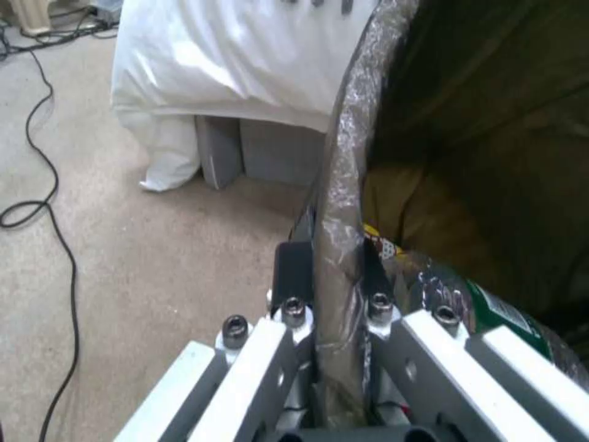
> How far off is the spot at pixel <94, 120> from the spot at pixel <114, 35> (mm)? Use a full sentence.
The estimated distance from the spot at pixel <94, 120> to the spot at pixel <114, 35> is 621 millimeters.
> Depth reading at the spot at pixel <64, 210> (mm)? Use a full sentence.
The depth at the spot at pixel <64, 210> is 766 millimeters.
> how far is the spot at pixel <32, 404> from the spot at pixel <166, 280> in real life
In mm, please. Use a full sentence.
As the crow flies, the spot at pixel <166, 280> to the spot at pixel <32, 404> is 257 millimeters.
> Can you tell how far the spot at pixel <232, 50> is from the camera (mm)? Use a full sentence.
The distance between the lens and the spot at pixel <232, 50> is 559 millimeters.
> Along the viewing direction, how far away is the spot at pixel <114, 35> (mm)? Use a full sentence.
The distance between the lens and the spot at pixel <114, 35> is 1436 millimeters.
